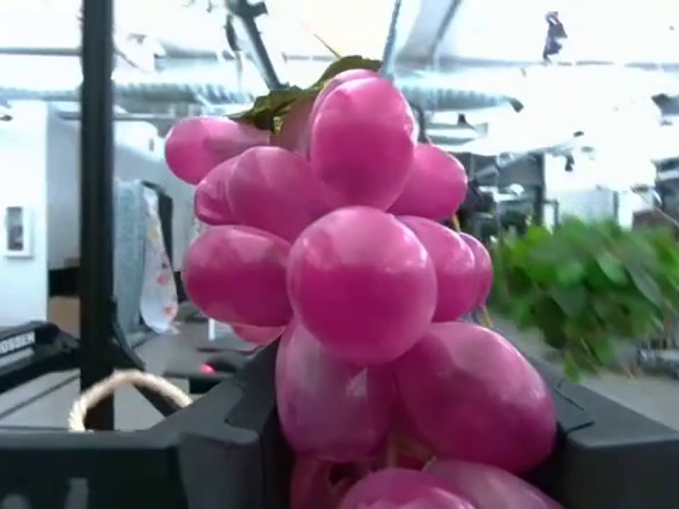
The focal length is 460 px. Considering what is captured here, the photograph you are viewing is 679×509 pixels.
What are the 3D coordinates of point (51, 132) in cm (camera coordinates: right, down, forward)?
(-314.0, -133.5, 498.9)

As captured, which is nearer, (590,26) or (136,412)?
(136,412)

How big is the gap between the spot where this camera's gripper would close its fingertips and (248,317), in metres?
0.036

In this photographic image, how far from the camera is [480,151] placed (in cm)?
537.8

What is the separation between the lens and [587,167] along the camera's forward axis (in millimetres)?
5104

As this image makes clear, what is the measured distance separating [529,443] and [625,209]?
19.194 feet

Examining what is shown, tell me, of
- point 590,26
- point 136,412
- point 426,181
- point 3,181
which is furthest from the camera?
point 3,181

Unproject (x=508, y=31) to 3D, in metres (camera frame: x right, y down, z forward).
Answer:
(1.548, -2.038, 4.160)

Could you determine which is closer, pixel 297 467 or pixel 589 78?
pixel 297 467

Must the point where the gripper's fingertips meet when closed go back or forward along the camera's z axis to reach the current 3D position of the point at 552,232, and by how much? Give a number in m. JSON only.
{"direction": "forward", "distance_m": 0.415}

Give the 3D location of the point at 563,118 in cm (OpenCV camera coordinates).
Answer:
(240.3, -146.1, 486.1)

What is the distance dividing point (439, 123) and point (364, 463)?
18.494 feet

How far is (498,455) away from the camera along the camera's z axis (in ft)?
0.221

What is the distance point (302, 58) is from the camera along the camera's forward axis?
4.340 metres

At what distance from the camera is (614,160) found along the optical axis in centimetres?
496.6

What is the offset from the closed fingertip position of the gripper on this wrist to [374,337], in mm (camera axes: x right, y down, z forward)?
(-6, -7, -40)

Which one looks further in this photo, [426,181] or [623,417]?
[426,181]

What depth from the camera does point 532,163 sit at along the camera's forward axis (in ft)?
17.235

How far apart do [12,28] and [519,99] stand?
496.8 centimetres

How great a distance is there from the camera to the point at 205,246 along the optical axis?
8.8 cm

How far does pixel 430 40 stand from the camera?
432.2cm

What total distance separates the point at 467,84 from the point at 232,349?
4405 millimetres

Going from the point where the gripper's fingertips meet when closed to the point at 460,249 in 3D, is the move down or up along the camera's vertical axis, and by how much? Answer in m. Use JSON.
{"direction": "up", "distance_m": 0.020}

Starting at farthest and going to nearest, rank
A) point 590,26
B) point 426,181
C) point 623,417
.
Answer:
point 590,26 > point 426,181 > point 623,417

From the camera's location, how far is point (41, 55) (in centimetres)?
444.3

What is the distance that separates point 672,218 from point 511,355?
515.4 cm

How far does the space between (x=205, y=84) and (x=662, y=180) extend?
190.93 inches
